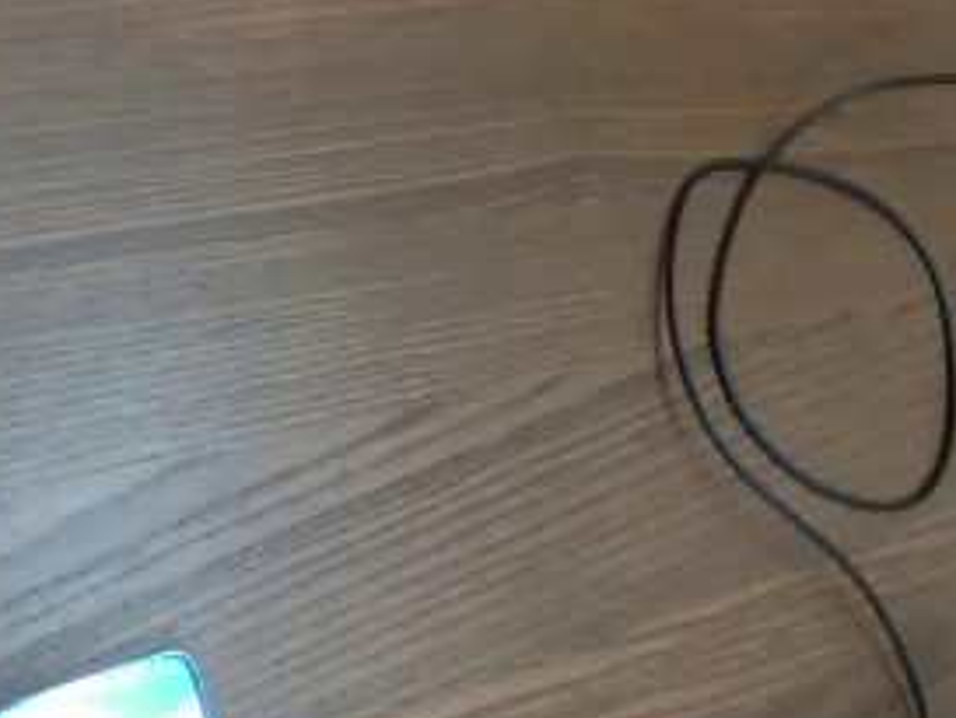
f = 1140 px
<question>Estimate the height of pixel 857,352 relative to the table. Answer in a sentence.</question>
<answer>Pixel 857,352 is 0.0 centimeters above the table.</answer>
